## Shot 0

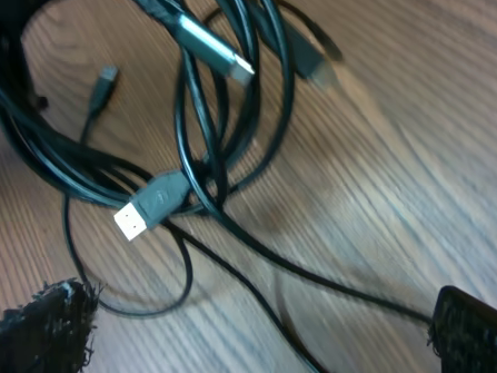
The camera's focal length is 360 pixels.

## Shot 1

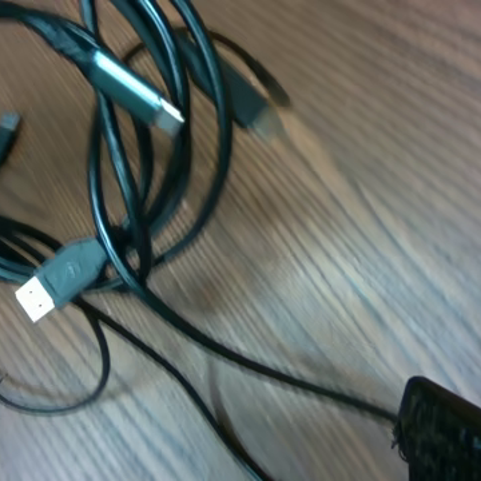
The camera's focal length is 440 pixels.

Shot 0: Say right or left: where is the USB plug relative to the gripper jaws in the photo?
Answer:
Left
